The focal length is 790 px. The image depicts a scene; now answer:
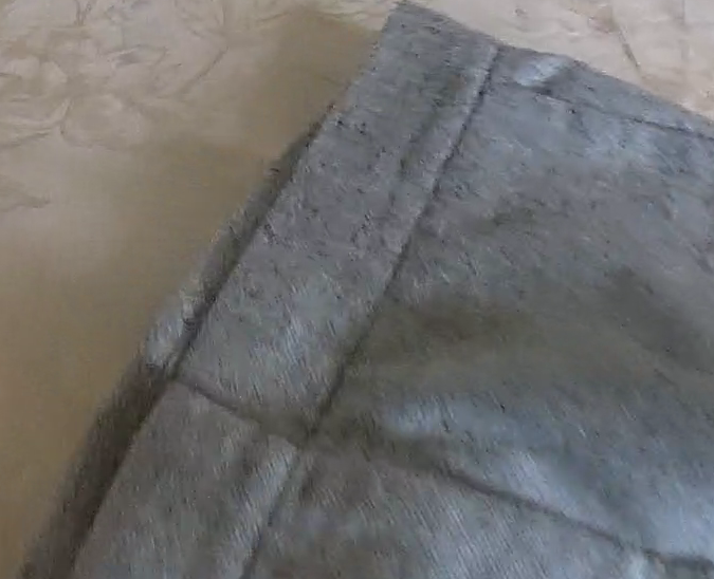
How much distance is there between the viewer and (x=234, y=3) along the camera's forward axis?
14.38 inches

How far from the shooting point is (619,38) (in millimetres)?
329

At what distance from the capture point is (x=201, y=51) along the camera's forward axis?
346 millimetres

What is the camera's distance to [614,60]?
0.318m

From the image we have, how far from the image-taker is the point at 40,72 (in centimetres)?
35.0

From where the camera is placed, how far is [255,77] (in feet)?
1.089

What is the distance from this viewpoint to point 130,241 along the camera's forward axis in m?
0.283
